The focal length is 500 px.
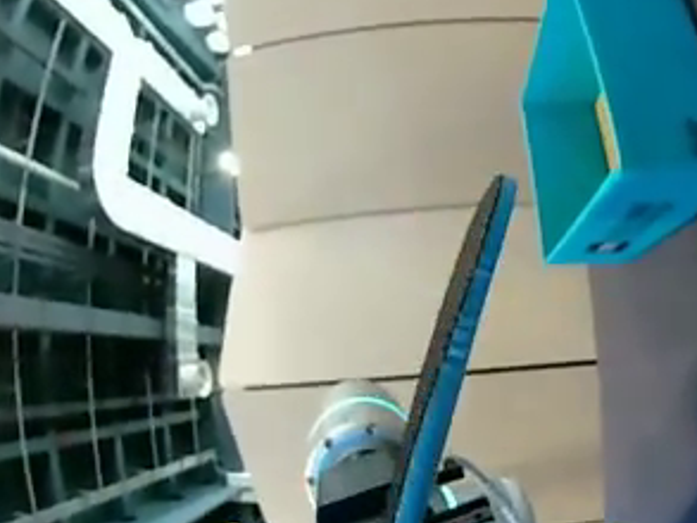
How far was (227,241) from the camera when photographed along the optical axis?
22.445 ft

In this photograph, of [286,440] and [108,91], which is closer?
[286,440]

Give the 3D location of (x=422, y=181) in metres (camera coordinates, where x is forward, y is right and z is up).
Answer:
(1.982, 0.287, 0.323)

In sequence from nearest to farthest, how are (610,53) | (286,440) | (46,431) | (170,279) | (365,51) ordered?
(610,53) → (286,440) → (365,51) → (46,431) → (170,279)

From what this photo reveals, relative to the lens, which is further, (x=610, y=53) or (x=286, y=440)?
(x=286, y=440)

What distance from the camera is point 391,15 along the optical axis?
1.906m

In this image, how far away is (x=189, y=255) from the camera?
6555 millimetres

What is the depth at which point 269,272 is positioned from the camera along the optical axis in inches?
78.35

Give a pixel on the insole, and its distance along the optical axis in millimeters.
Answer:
[443, 412], 116 millimeters

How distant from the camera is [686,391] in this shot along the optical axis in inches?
20.03

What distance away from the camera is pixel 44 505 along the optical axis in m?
4.511

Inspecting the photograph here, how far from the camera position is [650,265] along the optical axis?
24.27 inches

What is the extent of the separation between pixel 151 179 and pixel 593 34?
260.17 inches

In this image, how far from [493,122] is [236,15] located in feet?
3.918

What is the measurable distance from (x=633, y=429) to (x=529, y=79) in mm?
594

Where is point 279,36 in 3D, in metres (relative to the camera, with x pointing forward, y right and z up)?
(1.990, -0.319, 0.969)

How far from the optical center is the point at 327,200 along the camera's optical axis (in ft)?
6.750

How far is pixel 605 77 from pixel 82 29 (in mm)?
6458
